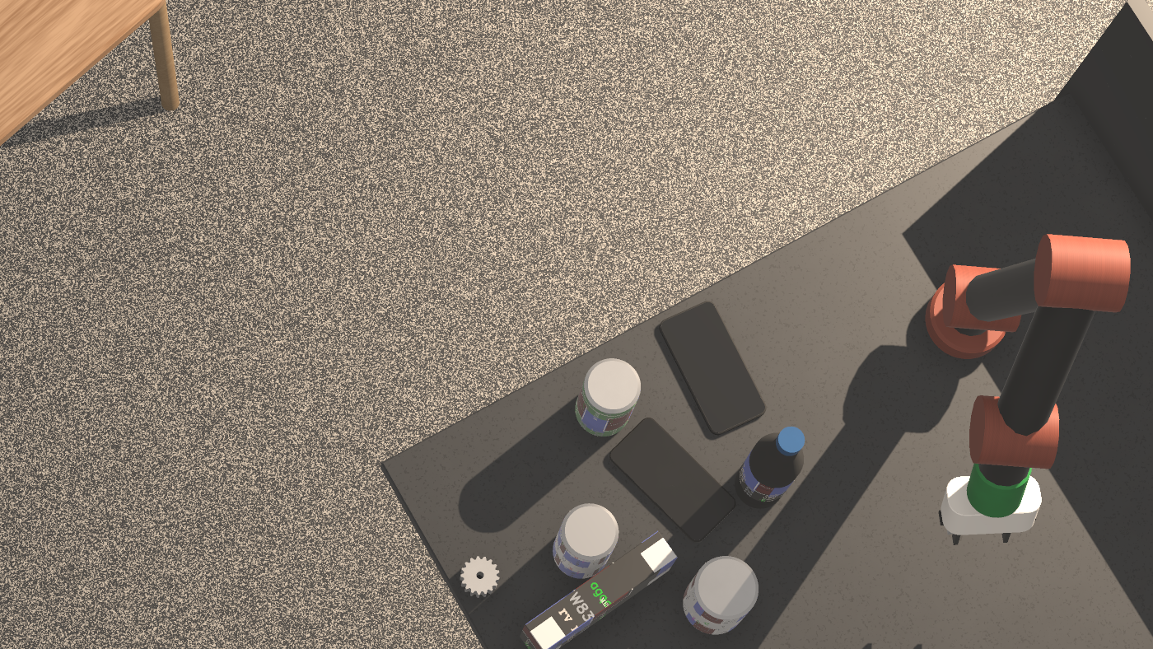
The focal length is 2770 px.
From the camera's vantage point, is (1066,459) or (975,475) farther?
(1066,459)

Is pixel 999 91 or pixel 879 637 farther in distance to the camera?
pixel 999 91

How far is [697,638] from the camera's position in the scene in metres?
3.242

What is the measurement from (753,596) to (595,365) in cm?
32.2

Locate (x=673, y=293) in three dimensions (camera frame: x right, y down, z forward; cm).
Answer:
(15.1, -4.8, 431.4)

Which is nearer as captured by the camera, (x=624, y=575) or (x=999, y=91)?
(x=624, y=575)

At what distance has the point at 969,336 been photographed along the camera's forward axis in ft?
10.947

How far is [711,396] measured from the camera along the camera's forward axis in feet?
10.875

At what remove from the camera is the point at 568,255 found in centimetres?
431.5

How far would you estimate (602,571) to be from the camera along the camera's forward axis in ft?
10.393

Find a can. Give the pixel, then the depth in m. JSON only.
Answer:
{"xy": [608, 397], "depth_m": 3.185}

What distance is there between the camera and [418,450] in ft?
10.737

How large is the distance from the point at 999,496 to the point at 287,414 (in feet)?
4.835

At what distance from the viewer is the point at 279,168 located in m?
4.311

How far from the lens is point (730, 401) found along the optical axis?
331.5 centimetres

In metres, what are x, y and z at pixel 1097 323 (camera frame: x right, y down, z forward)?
(0.639, -0.002, 3.393)

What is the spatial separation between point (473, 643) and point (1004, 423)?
1388 millimetres

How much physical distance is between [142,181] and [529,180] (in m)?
0.602
